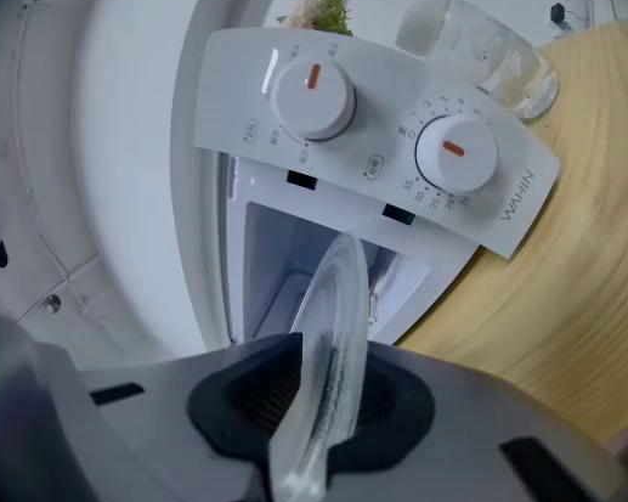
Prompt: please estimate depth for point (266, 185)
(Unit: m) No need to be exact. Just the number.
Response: 0.15

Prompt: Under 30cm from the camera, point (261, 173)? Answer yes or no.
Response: yes

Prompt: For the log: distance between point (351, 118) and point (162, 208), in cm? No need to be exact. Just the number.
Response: 89

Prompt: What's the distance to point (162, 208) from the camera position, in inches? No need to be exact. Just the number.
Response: 26

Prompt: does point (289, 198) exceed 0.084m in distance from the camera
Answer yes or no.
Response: yes

